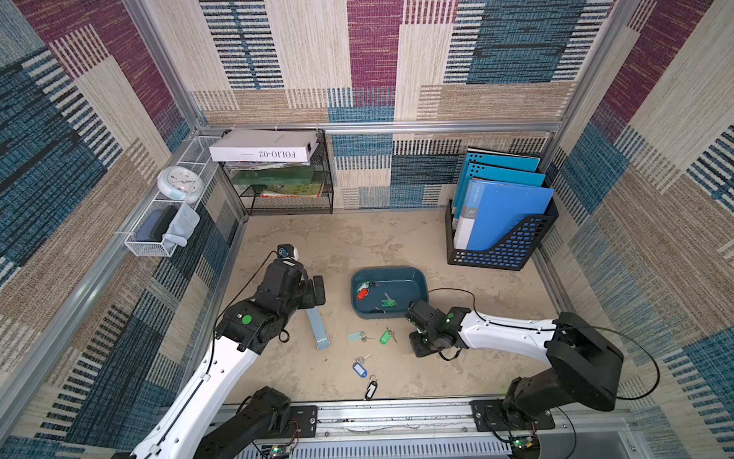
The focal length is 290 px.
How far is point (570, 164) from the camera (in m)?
0.954
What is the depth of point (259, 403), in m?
0.638
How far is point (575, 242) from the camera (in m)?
0.940
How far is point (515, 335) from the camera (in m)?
0.512
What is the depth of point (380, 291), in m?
0.987
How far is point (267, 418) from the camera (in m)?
0.615
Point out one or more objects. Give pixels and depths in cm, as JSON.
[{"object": "white folio box", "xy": [274, 144], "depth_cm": 83.0}, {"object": "black mesh file holder", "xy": [511, 253], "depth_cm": 97.4}, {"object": "black wire shelf rack", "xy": [263, 188], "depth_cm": 102.0}, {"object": "colourful magazine on shelf", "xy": [295, 189], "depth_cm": 102.2}, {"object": "blue clip file folder", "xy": [492, 210], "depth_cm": 89.1}, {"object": "green book on shelf", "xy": [300, 174], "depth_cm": 104.6}]
